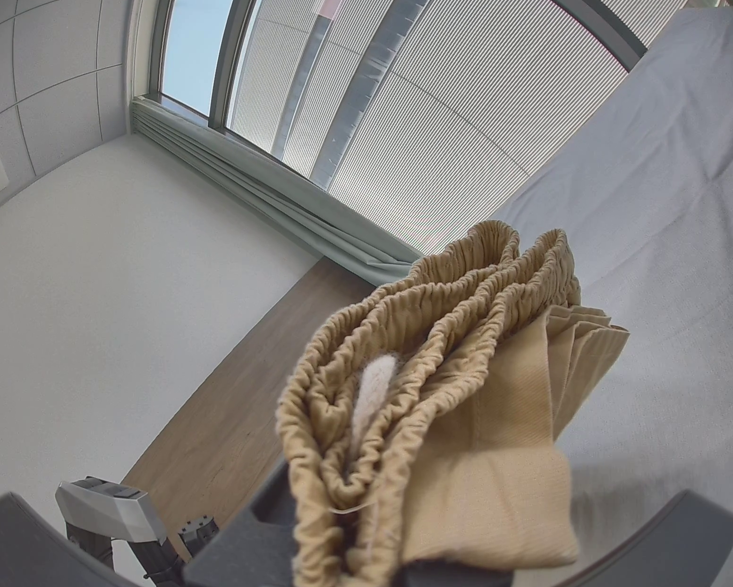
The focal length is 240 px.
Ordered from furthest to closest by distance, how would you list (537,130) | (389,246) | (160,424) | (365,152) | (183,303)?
(389,246)
(365,152)
(183,303)
(537,130)
(160,424)

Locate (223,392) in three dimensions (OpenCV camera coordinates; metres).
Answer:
(-0.533, 0.369, 0.787)

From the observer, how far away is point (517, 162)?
0.843 m

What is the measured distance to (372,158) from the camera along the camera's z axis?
1.058 meters

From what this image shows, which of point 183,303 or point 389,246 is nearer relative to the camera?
point 183,303

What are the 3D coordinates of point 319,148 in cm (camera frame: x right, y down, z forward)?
(-22.7, -73.3, 112.3)

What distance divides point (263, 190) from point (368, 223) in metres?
0.600

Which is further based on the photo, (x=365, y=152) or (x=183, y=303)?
(x=365, y=152)

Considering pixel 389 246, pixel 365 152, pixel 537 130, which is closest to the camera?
pixel 537 130

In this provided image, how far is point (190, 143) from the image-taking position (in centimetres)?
116.3

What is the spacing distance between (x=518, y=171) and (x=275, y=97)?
122.2 cm

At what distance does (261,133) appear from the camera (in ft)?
3.887

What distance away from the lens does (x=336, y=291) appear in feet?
4.193

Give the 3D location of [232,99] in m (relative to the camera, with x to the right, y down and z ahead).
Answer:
(-0.779, -1.177, 1.115)

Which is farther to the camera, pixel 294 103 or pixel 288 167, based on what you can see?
pixel 288 167

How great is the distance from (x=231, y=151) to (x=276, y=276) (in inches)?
29.84

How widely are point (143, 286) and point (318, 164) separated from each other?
1.040 metres

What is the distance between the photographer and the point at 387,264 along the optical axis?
122.2cm

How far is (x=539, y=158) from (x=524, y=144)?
8.0cm

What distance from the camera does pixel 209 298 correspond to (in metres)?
0.974

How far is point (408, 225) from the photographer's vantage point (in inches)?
46.40

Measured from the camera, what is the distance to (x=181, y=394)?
0.713 meters

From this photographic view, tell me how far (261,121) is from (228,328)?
44.92 inches
